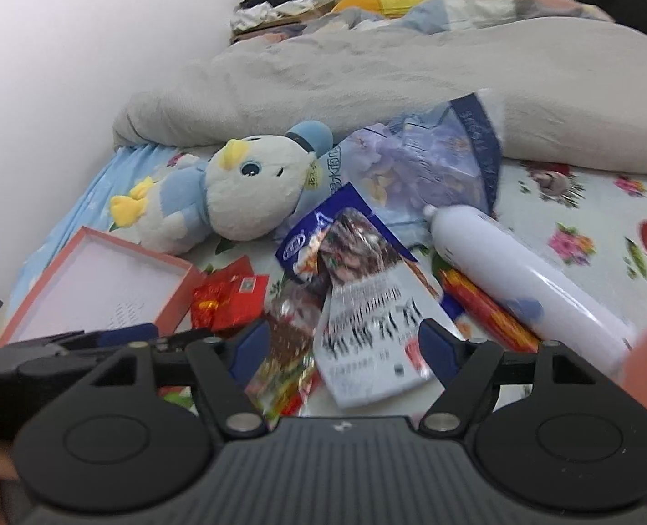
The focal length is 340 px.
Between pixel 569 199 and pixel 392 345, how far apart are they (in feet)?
0.944

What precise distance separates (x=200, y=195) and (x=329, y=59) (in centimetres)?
37.6

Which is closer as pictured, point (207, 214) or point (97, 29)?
point (207, 214)

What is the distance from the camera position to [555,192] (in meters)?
0.338

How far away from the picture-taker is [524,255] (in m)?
0.240

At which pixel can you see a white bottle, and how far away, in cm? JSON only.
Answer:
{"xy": [521, 276], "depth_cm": 23.6}

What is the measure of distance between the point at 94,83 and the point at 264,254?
112.1 centimetres

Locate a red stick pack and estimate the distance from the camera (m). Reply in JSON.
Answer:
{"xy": [489, 313], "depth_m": 0.257}

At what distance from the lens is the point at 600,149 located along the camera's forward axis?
1.029ft

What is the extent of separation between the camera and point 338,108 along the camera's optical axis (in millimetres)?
430

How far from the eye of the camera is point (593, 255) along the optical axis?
0.271 meters

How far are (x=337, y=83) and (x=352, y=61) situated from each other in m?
0.105

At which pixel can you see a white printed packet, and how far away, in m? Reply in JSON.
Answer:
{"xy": [371, 327], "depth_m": 0.270}

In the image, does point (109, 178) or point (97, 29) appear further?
point (97, 29)

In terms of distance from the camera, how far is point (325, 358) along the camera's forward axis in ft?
0.840

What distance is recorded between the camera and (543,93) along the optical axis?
33.8 cm

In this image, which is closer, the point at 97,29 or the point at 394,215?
the point at 394,215

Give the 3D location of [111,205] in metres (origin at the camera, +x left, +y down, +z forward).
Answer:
(0.260, -0.065, 0.350)

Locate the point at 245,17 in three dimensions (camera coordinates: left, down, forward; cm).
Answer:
(42.1, -123.2, 134.9)

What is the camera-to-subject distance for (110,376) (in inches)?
2.84
